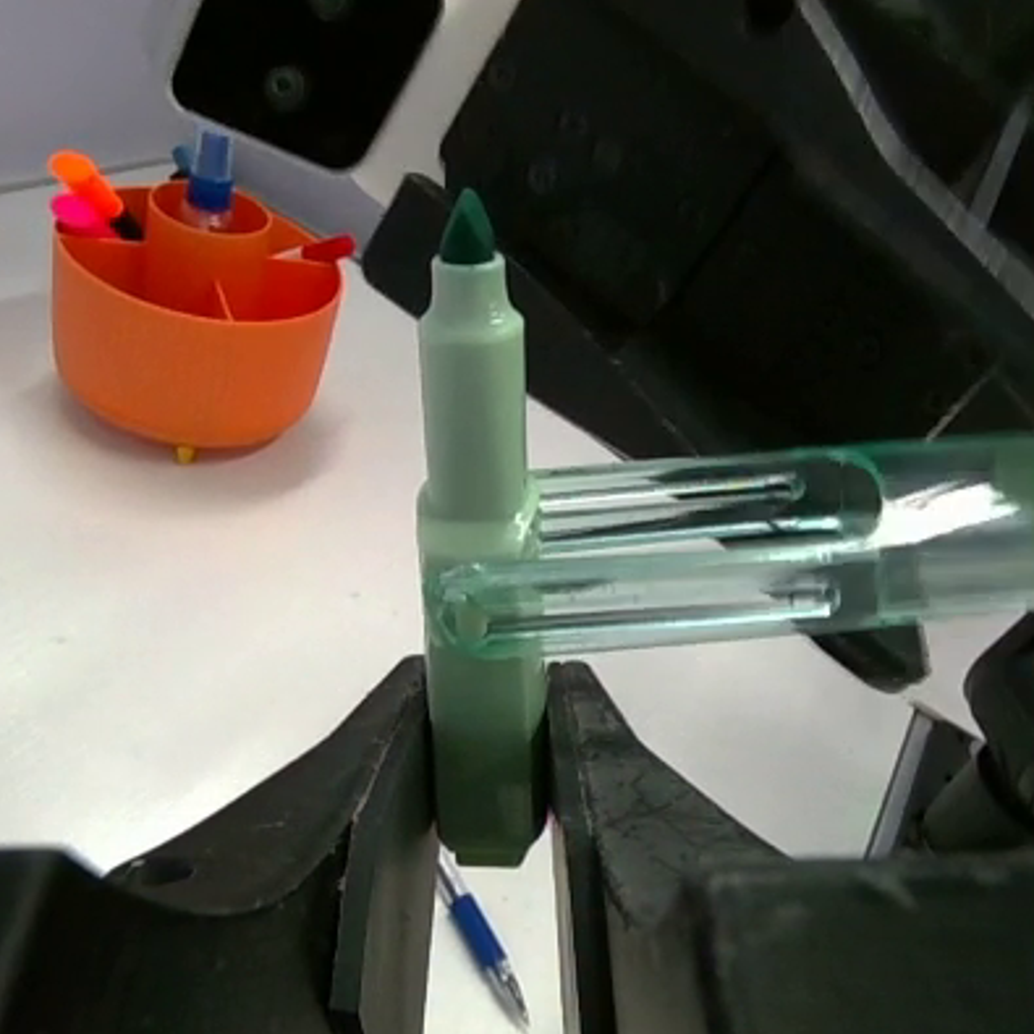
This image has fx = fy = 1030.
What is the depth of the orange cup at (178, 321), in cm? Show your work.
Actual span: about 13.9 cm
Edge pixels: (52, 295), (326, 352)
Span in pixels = sqrt((326 - 52)^2 + (352 - 295)^2) = 280 px
Distance = focal length * actual span / span in pixels = 1030 * 13.9 / 280 = 51.1 cm
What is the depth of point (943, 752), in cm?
56.8
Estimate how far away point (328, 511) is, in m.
0.564
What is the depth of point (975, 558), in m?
0.105
